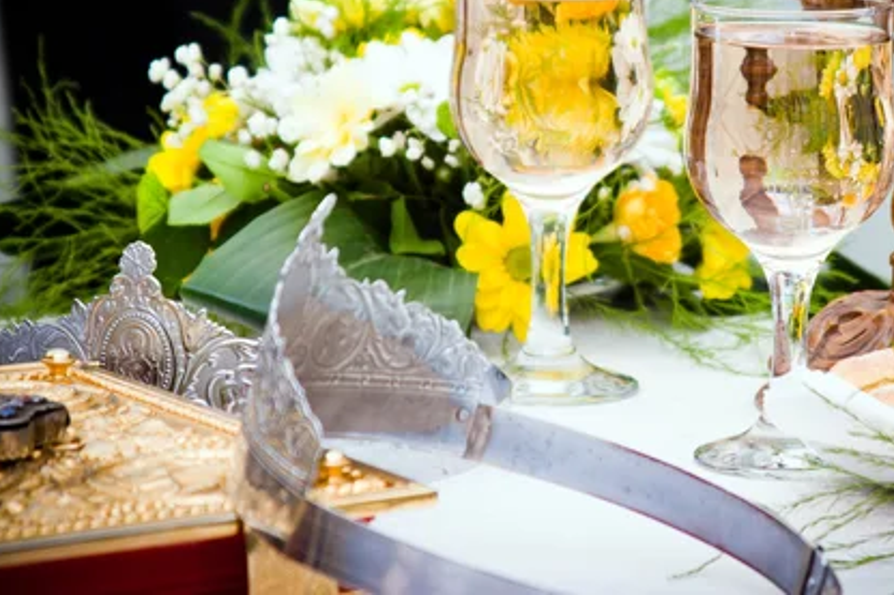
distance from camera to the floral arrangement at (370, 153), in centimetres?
121.0 centimetres, roughly.

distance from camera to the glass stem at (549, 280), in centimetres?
111.9 centimetres, roughly.

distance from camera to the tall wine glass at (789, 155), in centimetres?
97.5 centimetres, roughly.

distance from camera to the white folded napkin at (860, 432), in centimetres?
96.2 centimetres, roughly.

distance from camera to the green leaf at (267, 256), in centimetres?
117.0 centimetres, roughly.

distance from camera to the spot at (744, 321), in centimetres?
122.0 centimetres, roughly.

